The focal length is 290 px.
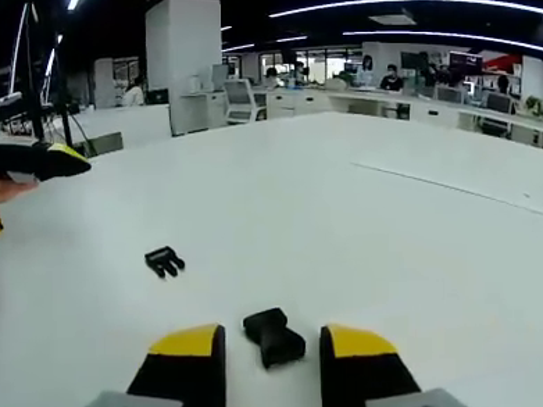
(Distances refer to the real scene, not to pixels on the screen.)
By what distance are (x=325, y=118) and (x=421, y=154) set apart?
451 mm

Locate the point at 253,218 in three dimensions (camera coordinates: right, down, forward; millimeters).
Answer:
(-16, 13, 252)

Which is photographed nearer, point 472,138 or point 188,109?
point 472,138

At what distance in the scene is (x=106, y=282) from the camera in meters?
0.170

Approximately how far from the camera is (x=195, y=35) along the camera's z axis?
4180 mm

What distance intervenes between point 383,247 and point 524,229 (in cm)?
16.0

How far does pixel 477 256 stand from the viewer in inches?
7.00

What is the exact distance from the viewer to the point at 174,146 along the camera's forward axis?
554mm

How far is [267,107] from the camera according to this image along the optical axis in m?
3.166

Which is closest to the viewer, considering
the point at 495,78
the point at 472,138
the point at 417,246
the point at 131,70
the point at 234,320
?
the point at 234,320

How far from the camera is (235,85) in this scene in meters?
3.207

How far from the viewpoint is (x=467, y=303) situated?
0.138 m

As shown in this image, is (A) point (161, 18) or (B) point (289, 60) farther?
(B) point (289, 60)

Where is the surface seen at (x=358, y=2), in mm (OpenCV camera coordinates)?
(1486, -3454, 3985)

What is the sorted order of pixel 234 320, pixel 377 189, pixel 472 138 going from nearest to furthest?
pixel 234 320 → pixel 377 189 → pixel 472 138

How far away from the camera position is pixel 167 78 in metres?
4.180

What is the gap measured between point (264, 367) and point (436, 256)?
0.144m

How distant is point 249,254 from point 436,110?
7.803 feet

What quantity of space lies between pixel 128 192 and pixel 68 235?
10.8 centimetres

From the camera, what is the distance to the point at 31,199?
1.063 ft

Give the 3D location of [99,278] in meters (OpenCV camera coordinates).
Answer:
(-0.120, 0.052, 0.174)

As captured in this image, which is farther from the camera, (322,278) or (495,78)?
(495,78)

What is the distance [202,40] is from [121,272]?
16.649ft
